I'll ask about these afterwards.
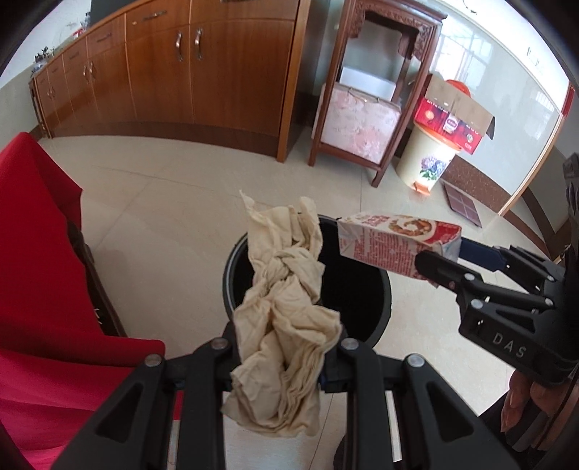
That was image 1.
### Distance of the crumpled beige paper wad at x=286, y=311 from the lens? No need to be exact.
9 cm.

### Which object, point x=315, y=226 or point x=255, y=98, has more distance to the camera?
Point x=255, y=98.

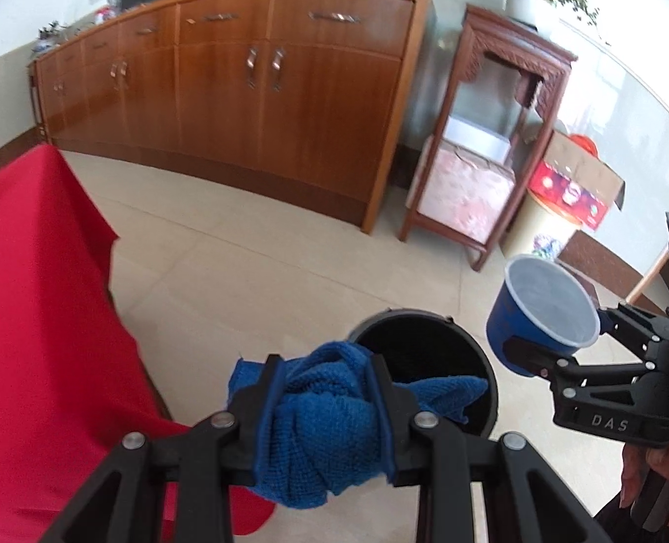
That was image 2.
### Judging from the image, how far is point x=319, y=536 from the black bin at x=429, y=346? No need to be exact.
39 cm.

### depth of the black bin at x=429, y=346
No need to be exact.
48 cm.

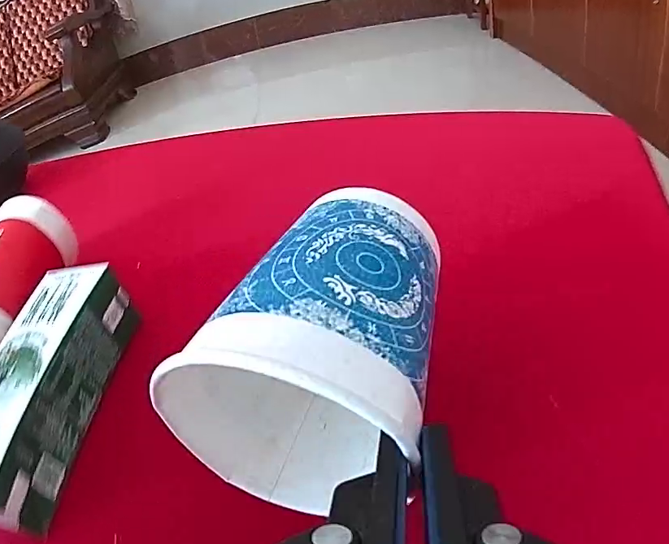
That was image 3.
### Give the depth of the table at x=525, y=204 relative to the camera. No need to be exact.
26 cm.

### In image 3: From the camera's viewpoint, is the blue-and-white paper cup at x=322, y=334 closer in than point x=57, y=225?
Yes.

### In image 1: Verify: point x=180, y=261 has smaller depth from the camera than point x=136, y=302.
No.

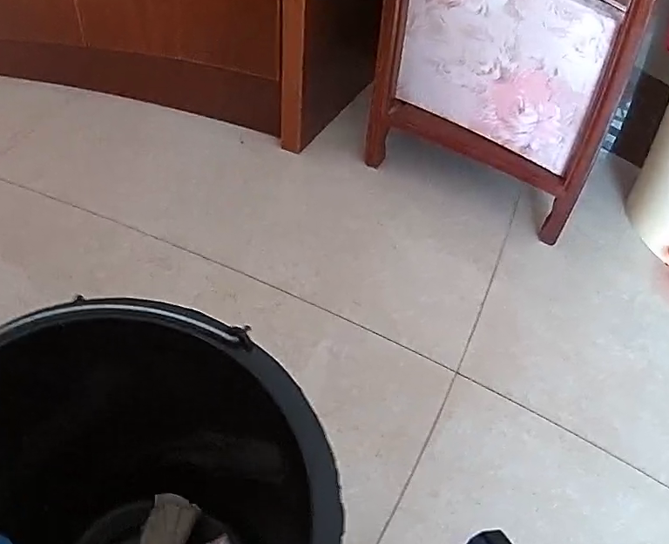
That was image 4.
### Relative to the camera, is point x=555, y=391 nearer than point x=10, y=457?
No.

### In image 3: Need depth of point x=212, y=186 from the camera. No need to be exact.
35 cm.

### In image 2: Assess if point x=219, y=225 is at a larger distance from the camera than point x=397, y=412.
Yes.

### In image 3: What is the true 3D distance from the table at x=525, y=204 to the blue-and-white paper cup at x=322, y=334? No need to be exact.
19 cm.

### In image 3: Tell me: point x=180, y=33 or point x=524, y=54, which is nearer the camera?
Point x=524, y=54.

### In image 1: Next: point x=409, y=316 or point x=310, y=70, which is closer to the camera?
Point x=409, y=316.

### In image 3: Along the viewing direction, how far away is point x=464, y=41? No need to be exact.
198 cm.

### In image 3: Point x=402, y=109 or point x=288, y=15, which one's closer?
Point x=402, y=109.

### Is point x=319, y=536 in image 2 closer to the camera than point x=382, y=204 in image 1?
Yes.

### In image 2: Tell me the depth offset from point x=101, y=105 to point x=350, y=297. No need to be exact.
-19 cm.

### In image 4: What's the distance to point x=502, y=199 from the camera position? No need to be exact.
79 cm.

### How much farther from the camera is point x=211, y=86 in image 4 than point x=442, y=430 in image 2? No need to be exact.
73 cm.

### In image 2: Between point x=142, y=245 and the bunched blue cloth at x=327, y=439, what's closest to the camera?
The bunched blue cloth at x=327, y=439.

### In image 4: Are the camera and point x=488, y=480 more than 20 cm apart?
Yes.

